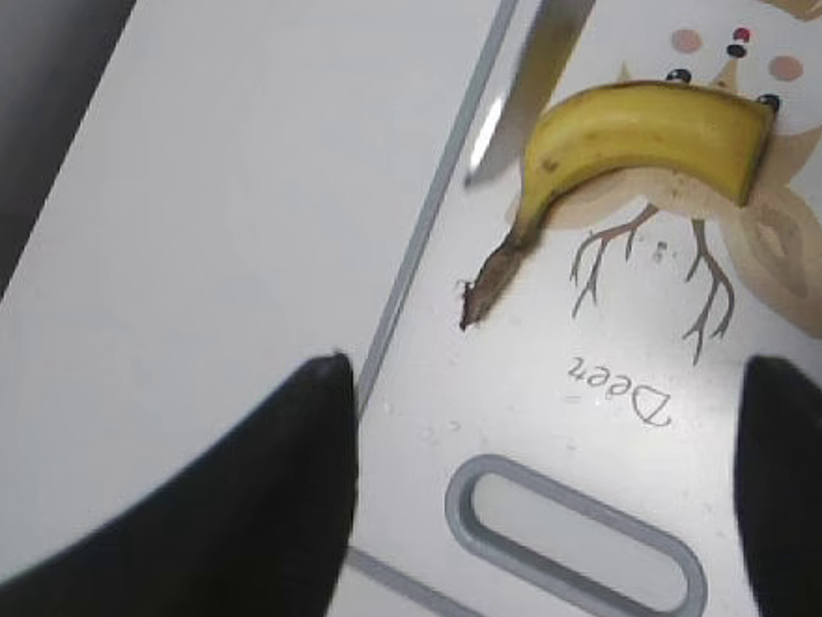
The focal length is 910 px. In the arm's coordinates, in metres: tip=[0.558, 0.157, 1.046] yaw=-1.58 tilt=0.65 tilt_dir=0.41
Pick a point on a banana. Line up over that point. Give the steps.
Banana: at (701, 133)
Going straight down, the gripper lands at: (726, 408)
Offset right in the picture ≈ -0.002 m
Offset up in the picture ≈ 0.104 m
Picture right, in the arm's axes = (cos(yaw), sin(yaw)) = (cos(-1.58), sin(-1.58)) = (-0.009, -1.000)
Picture up, in the arm's axes = (-sin(yaw), cos(yaw)) = (1.000, -0.009)
Move = offset right · picture right + offset up · picture up = -0.002 · (-0.009, -1.000) + 0.104 · (1.000, -0.009) = (0.104, 0.001) m
Goal = tip + move = (0.558, 0.157) + (0.104, 0.001) = (0.662, 0.158) m
Distance to move = √(0.104² + 0.001²) = 0.104 m
Lined up before the move (within 0.02 m)? 0.104 ≥ 0.02, so no
